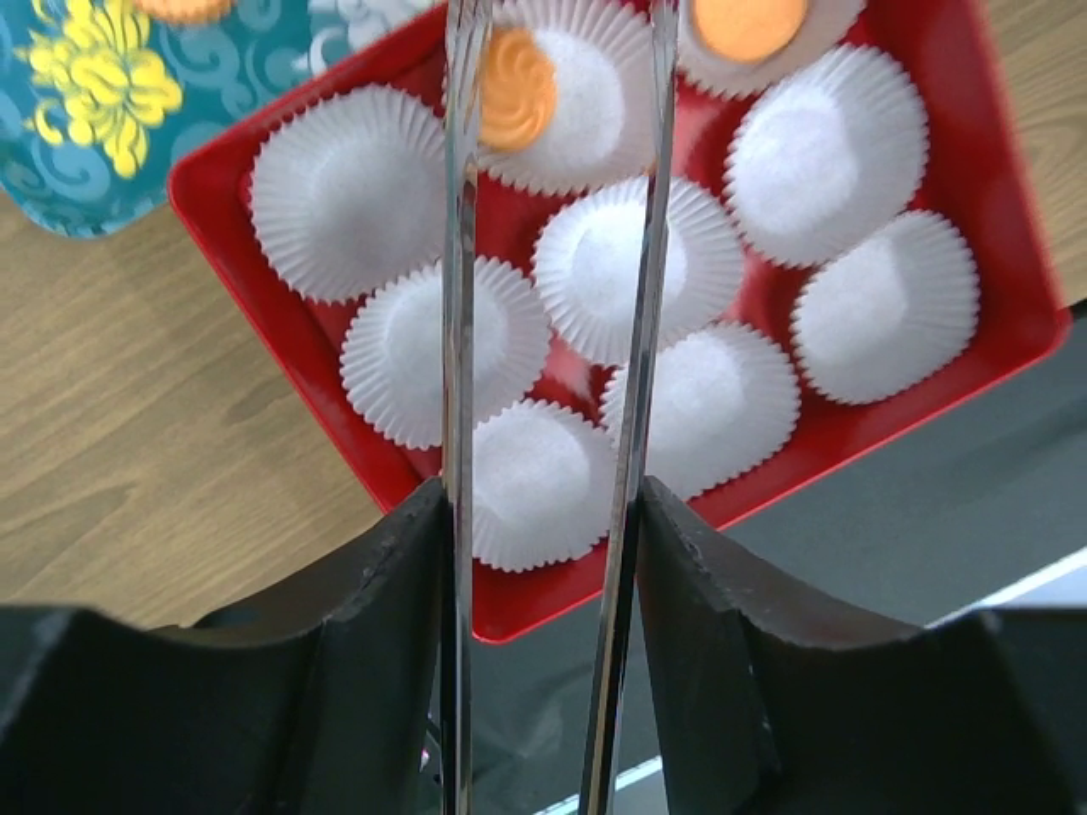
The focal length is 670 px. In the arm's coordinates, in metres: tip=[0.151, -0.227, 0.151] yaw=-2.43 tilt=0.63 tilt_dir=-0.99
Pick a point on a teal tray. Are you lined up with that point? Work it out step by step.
Teal tray: pixel (111, 94)
Going straight down, the gripper lands at: (517, 381)
Error right in the picture ≈ -0.146 m
Error up in the picture ≈ 0.108 m
Picture right, in the arm's axes = (cos(yaw), sin(yaw)) = (cos(-2.43), sin(-2.43)) = (-0.757, -0.653)
Picture up, in the arm's axes = (-sin(yaw), cos(yaw)) = (0.653, -0.757)
Move = error right · picture right + error up · picture up = -0.146 · (-0.757, -0.653) + 0.108 · (0.653, -0.757) = (0.181, 0.014) m
New position = tip + move = (0.151, -0.227) + (0.181, 0.014) = (0.332, -0.213) m
Length of the move = √(0.181² + 0.014²) = 0.182 m
Lined up (within 0.02 m)? 0.182 ≥ 0.02, so no
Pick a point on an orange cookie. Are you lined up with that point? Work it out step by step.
Orange cookie: pixel (737, 29)
Going straight down, the gripper lands at: (517, 381)
Error right in the picture ≈ 0.085 m
Error up in the picture ≈ 0.130 m
Picture right, in the arm's axes = (cos(yaw), sin(yaw)) = (cos(-2.43), sin(-2.43)) = (-0.757, -0.653)
Picture up, in the arm's axes = (-sin(yaw), cos(yaw)) = (0.653, -0.757)
Move = error right · picture right + error up · picture up = 0.085 · (-0.757, -0.653) + 0.130 · (0.653, -0.757) = (0.021, -0.154) m
New position = tip + move = (0.151, -0.227) + (0.021, -0.154) = (0.172, -0.381) m
Length of the move = √(0.021² + (-0.154)²) = 0.155 m
Lined up (within 0.02 m)? 0.155 ≥ 0.02, so no
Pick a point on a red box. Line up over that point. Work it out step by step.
Red box: pixel (975, 182)
Going straight down, the gripper lands at: (517, 381)
Error right in the picture ≈ 0.168 m
Error up in the picture ≈ 0.074 m
Picture right, in the arm's axes = (cos(yaw), sin(yaw)) = (cos(-2.43), sin(-2.43)) = (-0.757, -0.653)
Picture up, in the arm's axes = (-sin(yaw), cos(yaw)) = (0.653, -0.757)
Move = error right · picture right + error up · picture up = 0.168 · (-0.757, -0.653) + 0.074 · (0.653, -0.757) = (-0.079, -0.166) m
New position = tip + move = (0.151, -0.227) + (-0.079, -0.166) = (0.072, -0.393) m
Length of the move = √((-0.079)² + (-0.166)²) = 0.184 m
Lined up before moving (within 0.02 m)? 0.184 ≥ 0.02, so no
